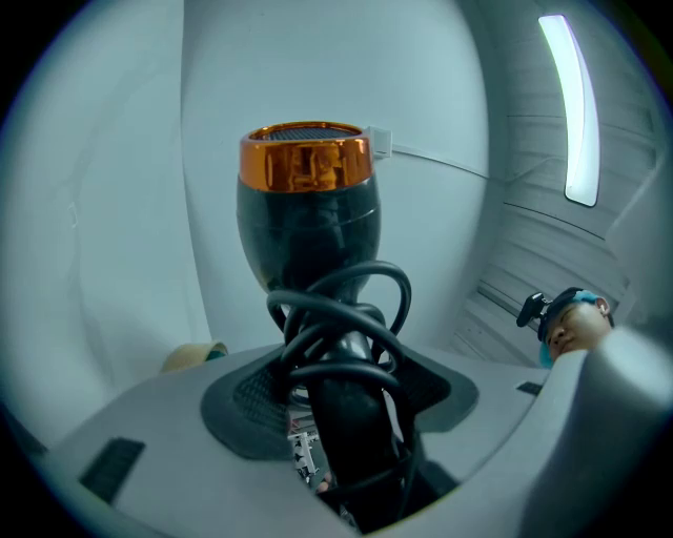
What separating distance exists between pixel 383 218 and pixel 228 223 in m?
0.527

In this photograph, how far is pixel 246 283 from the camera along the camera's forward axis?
49.9 cm

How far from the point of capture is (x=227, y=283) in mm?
474

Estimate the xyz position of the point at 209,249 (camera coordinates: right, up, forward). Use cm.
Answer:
(-39.8, 5.6, 41.2)

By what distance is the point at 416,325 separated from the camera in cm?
102.5

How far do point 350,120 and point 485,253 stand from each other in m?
1.367

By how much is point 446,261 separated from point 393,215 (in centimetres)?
51.8

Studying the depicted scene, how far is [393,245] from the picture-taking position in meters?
0.649

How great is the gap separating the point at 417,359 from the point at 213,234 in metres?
0.551

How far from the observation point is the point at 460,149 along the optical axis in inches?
21.87

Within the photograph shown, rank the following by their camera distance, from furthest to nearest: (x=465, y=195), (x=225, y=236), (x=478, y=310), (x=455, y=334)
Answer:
(x=455, y=334), (x=478, y=310), (x=465, y=195), (x=225, y=236)

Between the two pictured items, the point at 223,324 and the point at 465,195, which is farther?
the point at 465,195

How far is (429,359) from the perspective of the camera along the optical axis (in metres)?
0.072

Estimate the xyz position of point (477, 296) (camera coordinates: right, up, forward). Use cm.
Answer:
(126.0, -26.7, 115.3)

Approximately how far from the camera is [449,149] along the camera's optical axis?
21.25 inches

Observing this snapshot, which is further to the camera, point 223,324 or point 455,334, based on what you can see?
point 455,334

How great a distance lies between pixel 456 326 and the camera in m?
1.408

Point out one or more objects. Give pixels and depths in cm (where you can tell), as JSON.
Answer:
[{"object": "hair dryer", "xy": [304, 205], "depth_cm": 8.1}, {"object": "black cord", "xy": [352, 315]}]
